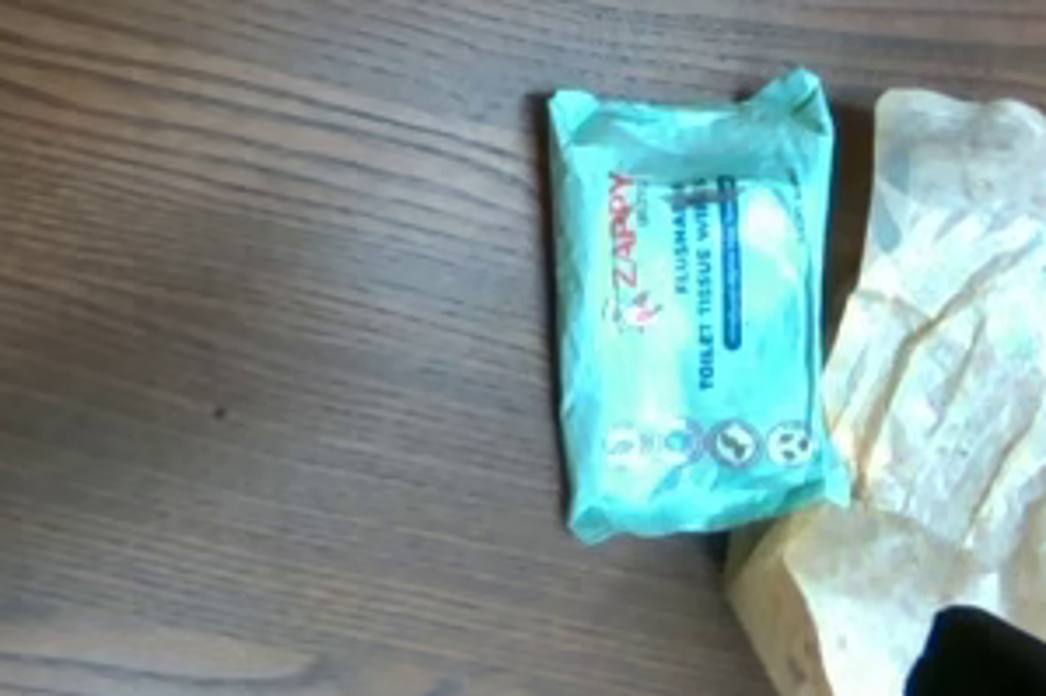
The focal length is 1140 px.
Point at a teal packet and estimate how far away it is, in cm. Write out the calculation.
Location: (687, 183)
Opposite edges: (688, 111), (708, 531)
Apparent size = sqrt((708 - 688)^2 + (531 - 111)^2) = 420 px
True size: about 11.9 cm
Depth = focal length * true size / apparent size = 1140 * 11.9 / 420 = 32.3 cm
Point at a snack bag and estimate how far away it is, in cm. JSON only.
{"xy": [1044, 271], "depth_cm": 30.0}
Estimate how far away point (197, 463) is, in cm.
32.5
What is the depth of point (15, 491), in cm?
32.0
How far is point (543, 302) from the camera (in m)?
0.332
